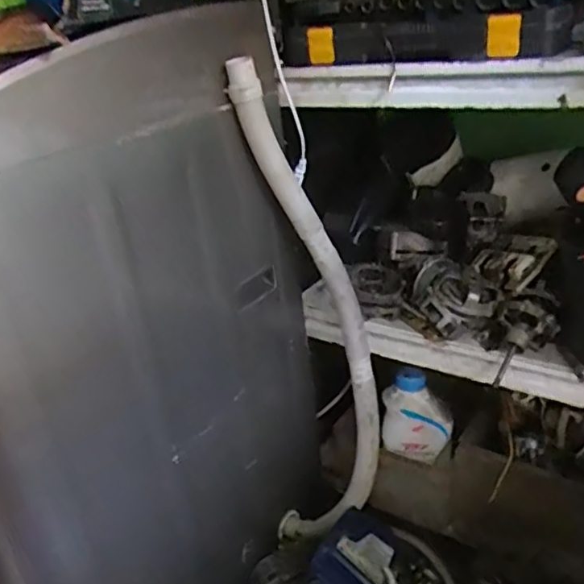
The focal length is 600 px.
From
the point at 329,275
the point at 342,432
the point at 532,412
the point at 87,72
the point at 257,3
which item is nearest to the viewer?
the point at 87,72

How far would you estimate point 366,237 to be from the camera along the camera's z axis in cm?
106.2

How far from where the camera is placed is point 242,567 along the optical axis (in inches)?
36.76

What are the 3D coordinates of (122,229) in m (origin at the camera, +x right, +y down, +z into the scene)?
(-0.182, -0.067, 0.649)

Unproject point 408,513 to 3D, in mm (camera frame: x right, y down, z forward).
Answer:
(202, 383, 1046)

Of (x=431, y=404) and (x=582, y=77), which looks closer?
(x=582, y=77)

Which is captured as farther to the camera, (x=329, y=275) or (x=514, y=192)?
(x=514, y=192)

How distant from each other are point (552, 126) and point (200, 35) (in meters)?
0.532

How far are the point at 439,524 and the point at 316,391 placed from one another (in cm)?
30.4

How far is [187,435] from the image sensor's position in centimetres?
78.2

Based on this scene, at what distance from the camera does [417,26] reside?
0.727 m

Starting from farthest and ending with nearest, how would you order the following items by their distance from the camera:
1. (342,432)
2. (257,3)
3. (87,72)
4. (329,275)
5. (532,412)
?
1. (342,432)
2. (532,412)
3. (329,275)
4. (257,3)
5. (87,72)

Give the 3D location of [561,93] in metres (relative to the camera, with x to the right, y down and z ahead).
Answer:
(0.287, -0.212, 0.644)

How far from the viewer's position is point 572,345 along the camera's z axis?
0.804m

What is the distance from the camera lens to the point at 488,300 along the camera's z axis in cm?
83.8

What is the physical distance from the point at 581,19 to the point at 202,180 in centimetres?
51.1

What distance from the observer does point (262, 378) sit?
2.903 feet

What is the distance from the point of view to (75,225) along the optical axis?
0.596m

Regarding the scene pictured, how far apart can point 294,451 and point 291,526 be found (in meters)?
0.129

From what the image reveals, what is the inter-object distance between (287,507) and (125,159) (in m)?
0.667

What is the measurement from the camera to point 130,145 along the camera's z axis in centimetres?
61.5

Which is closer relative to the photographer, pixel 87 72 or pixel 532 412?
pixel 87 72

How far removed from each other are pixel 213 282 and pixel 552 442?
1.843 ft
